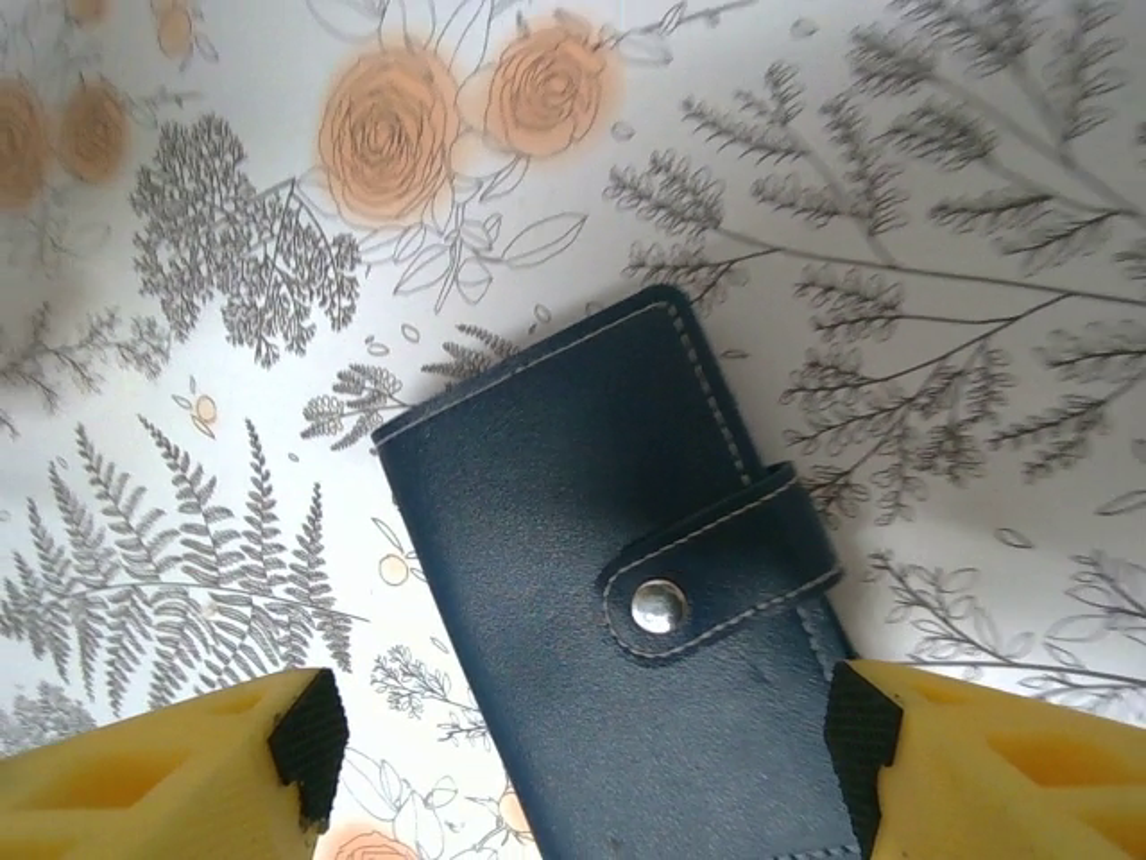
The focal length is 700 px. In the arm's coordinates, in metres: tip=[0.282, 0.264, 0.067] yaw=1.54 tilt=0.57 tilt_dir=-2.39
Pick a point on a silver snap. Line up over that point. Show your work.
Silver snap: pixel (658, 608)
Where the gripper would land: (661, 622)
Error right in the picture ≈ -0.001 m
Error up in the picture ≈ 0.002 m
Picture right, in the arm's axes = (cos(yaw), sin(yaw)) = (cos(1.54), sin(1.54)) = (0.031, 1.000)
Picture up, in the arm's axes = (-sin(yaw), cos(yaw)) = (-1.000, 0.031)
Move = error right × picture right + error up × picture up = -0.001 × (0.031, 1.000) + 0.002 × (-1.000, 0.031) = (-0.002, -0.001) m
Target = tip + move = (0.282, 0.264) + (-0.002, -0.001) = (0.280, 0.263) m
Length of the move = √((-0.002)² + (-0.001)²) = 0.002 m
Lined up before moving (within 0.02 m)? 0.002 < 0.02, so yes
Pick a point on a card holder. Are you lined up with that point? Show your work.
Card holder: pixel (631, 574)
Where the gripper would land: (661, 622)
Error right in the picture ≈ -0.005 m
Error up in the picture ≈ 0.008 m
Picture right, in the arm's axes = (cos(yaw), sin(yaw)) = (cos(1.54), sin(1.54)) = (0.031, 1.000)
Picture up, in the arm's axes = (-sin(yaw), cos(yaw)) = (-1.000, 0.031)
Move = error right × picture right + error up × picture up = -0.005 × (0.031, 1.000) + 0.008 × (-1.000, 0.031) = (-0.008, -0.005) m
Target = tip + move = (0.282, 0.264) + (-0.008, -0.005) = (0.274, 0.259) m
Length of the move = √((-0.008)² + (-0.005)²) = 0.009 m
Lined up (within 0.02 m)? 0.009 < 0.02, so yes
